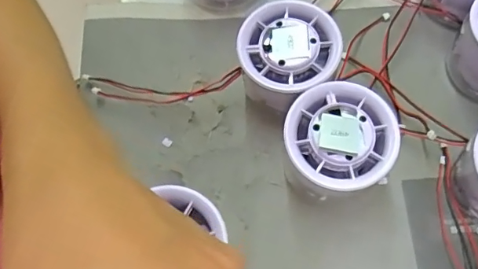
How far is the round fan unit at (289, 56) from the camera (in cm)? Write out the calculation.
Edges: (282, 0), (282, 114)
Real size ~ 6.9 cm
Size in pixels = 114 - 0 = 114 px
Focal length ~ 470 px
Distance = focal length * real size / size in pixels = 470 * 6.9 / 114 = 28.4 cm
